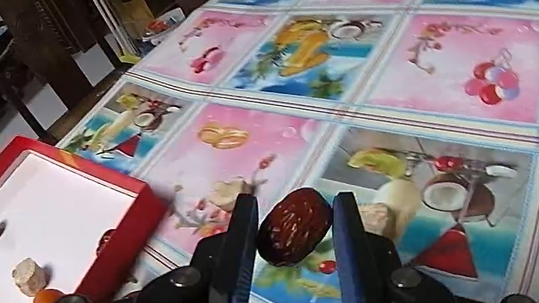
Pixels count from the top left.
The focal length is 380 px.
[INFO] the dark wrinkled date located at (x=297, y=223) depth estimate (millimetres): 113
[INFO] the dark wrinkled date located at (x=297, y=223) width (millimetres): 18
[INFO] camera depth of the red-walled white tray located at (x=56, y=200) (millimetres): 292
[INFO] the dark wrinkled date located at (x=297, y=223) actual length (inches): 1.0
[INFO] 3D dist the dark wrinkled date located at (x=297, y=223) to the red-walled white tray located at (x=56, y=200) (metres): 0.284
